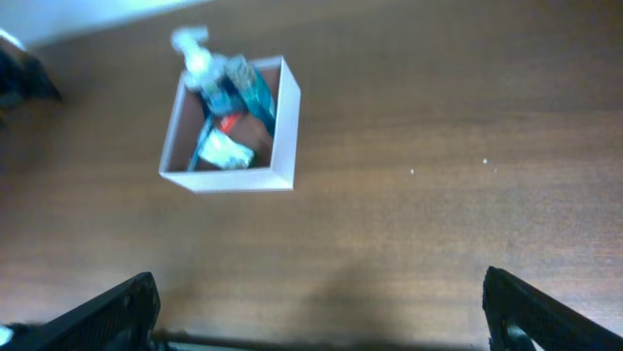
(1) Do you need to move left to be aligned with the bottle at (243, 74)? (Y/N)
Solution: Y
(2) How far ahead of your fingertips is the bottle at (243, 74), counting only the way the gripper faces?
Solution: 357 mm
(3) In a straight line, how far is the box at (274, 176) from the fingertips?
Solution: 377 mm
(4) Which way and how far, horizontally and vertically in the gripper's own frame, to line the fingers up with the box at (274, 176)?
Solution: left 54 mm, then down 125 mm
